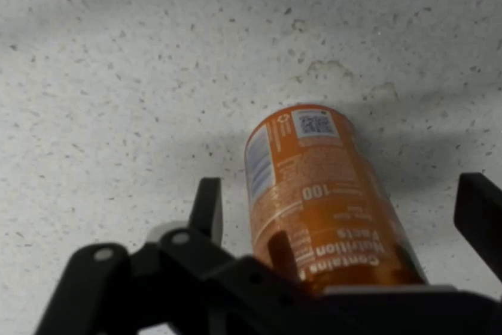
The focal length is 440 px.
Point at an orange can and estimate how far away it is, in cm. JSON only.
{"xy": [325, 227], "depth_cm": 13.7}
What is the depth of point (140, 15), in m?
0.167
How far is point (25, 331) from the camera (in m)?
0.279
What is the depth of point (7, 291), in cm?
25.5
